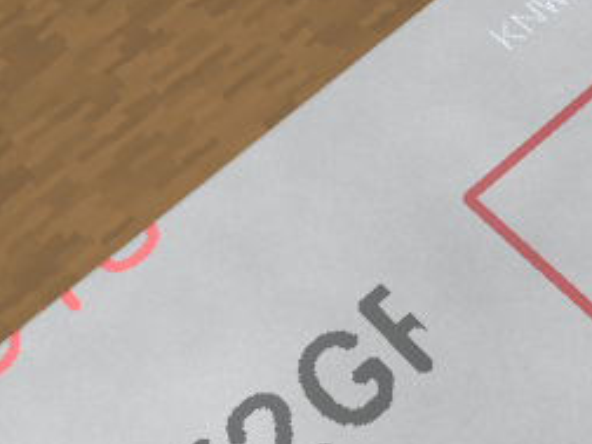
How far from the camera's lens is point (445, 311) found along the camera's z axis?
0.163m

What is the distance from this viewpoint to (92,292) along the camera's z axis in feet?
0.585

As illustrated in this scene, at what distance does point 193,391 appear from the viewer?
165 mm

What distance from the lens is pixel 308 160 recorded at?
18.2 cm

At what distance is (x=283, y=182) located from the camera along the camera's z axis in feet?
0.594

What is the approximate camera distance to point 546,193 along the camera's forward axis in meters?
0.169

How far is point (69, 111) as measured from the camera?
135.4 centimetres

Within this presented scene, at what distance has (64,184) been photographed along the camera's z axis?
1300 mm

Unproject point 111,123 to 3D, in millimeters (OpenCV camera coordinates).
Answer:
(-237, -126, 1331)

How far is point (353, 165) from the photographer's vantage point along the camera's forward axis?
7.07 inches
